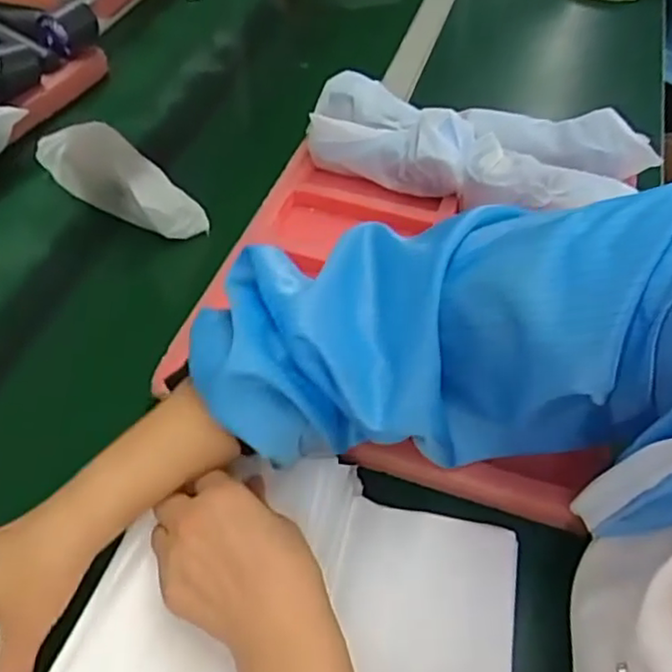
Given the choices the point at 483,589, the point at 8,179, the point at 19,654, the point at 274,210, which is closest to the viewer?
the point at 19,654

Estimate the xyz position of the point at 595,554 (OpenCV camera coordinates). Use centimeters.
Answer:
(14.1, 11.9, 36.4)

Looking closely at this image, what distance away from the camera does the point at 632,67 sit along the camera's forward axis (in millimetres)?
1027

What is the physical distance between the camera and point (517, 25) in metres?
1.02

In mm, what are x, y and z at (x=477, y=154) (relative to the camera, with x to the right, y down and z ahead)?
(132, -169, 616)

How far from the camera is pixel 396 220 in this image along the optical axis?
2.071 feet

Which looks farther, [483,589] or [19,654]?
[483,589]

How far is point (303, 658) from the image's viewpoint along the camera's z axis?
13.07 inches

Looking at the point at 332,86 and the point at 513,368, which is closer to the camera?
the point at 513,368

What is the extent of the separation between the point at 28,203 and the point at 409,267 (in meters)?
0.55

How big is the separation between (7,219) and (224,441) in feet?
1.65

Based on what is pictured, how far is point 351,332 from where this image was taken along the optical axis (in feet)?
1.20

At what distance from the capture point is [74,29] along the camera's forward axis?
0.82 m

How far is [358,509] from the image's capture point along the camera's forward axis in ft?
1.51

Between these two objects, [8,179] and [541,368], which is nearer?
[541,368]

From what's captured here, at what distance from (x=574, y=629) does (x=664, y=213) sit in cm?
22.0

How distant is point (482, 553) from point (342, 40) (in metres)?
0.96

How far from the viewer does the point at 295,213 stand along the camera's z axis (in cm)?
65.4

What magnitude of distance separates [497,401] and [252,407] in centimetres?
14.3

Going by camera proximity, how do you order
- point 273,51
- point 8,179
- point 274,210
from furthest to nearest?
point 273,51 > point 8,179 > point 274,210

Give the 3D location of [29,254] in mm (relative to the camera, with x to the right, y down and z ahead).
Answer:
(-359, -96, 780)

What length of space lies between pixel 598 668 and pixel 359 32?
1074 millimetres

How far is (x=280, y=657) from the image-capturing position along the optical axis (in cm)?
33.2
